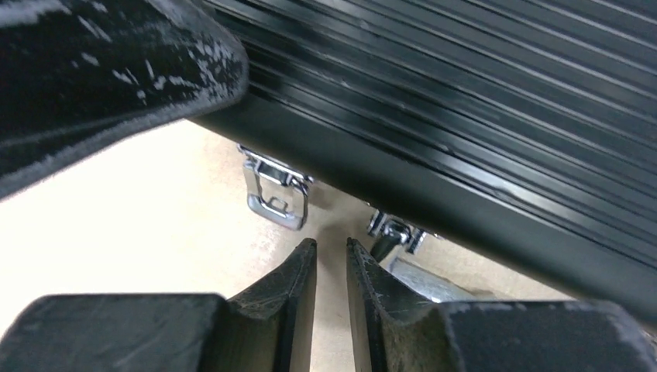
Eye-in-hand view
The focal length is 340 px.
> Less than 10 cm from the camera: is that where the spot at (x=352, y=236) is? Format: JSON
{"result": false}
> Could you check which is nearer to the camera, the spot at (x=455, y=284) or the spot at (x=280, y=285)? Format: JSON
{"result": "spot at (x=280, y=285)"}
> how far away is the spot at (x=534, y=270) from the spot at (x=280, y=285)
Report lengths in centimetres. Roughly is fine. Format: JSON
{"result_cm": 7}
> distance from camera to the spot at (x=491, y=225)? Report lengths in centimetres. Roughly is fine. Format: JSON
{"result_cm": 8}
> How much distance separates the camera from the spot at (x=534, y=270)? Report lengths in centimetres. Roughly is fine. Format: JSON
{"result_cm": 9}
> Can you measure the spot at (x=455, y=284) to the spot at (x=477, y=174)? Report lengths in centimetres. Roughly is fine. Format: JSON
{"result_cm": 8}
